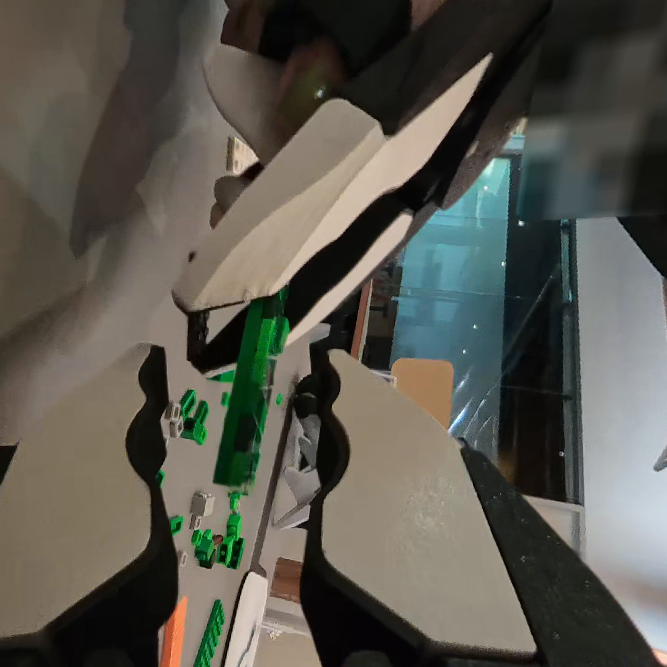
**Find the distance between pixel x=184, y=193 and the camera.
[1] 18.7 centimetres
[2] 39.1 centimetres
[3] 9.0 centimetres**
[1]

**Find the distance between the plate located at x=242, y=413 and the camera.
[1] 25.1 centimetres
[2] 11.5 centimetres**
[2]

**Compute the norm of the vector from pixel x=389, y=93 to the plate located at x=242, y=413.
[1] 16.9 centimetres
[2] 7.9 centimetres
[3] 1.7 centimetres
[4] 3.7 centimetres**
[2]

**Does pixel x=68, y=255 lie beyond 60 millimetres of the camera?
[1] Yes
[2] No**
[1]

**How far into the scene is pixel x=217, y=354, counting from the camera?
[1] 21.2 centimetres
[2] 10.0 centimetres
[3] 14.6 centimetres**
[3]

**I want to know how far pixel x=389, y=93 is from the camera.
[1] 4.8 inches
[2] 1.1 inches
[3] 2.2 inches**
[1]

